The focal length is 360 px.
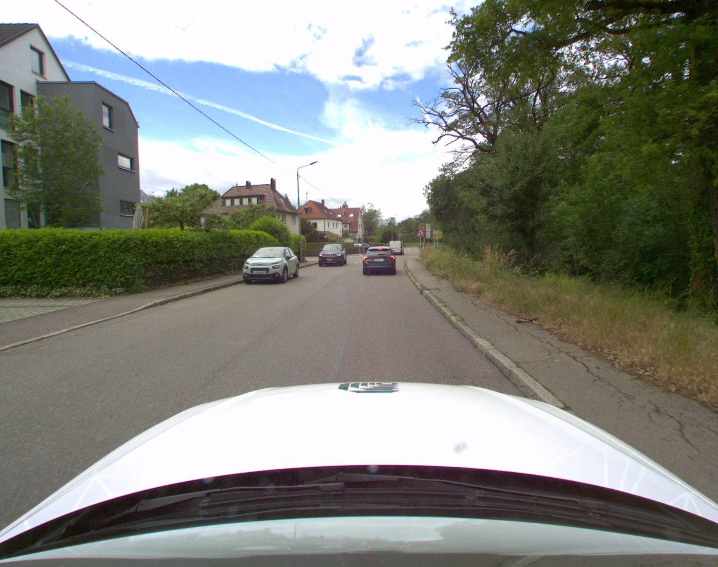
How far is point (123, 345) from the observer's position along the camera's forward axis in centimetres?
584

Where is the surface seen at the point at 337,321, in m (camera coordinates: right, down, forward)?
(-0.43, 0.75, 7.51)

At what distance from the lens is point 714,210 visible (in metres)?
6.96

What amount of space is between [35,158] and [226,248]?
29.5ft

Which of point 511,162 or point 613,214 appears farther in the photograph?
point 613,214

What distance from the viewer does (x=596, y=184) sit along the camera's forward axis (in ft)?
51.3

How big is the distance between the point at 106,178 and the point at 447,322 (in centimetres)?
2196

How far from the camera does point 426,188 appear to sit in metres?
38.4

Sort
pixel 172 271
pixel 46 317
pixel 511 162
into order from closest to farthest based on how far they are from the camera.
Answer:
pixel 46 317 < pixel 172 271 < pixel 511 162

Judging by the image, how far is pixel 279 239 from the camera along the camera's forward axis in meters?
25.3

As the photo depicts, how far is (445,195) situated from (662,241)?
24511mm

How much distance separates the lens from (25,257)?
395 inches

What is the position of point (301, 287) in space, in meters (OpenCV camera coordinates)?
(-2.09, 0.12, 13.47)

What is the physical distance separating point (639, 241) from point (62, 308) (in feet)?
55.9

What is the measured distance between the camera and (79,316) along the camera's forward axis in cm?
795

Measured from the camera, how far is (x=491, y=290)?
9.27m

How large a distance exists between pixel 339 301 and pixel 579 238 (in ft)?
48.4

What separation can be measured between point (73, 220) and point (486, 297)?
19453mm

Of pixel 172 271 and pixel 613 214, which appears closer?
pixel 172 271

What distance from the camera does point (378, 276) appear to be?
17.8 m

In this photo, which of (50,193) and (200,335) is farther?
(50,193)

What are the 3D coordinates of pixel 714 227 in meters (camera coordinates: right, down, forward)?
(7.09, -1.10, 7.07)

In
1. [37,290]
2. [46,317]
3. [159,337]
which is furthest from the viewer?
[37,290]
